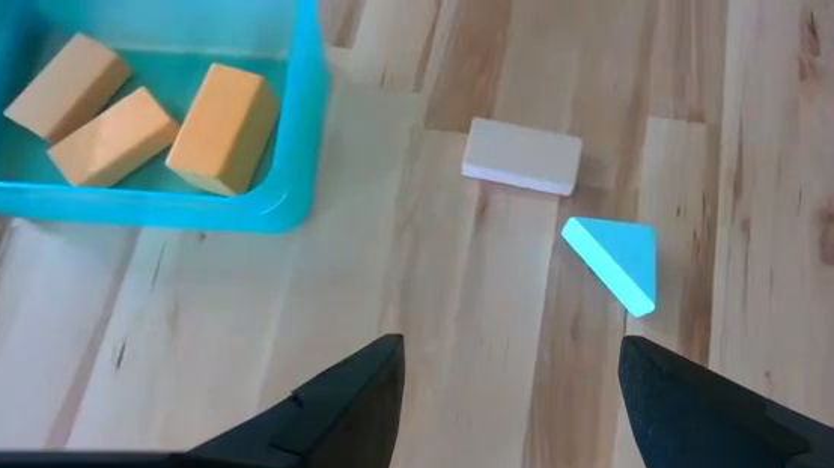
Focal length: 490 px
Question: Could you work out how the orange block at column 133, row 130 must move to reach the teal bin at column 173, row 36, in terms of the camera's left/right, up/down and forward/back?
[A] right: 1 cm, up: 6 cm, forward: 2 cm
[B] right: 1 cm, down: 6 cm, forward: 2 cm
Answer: [A] right: 1 cm, up: 6 cm, forward: 2 cm

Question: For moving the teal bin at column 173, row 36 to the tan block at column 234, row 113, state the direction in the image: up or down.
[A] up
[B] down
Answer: [B] down

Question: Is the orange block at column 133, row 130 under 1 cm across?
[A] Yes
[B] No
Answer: [B] No

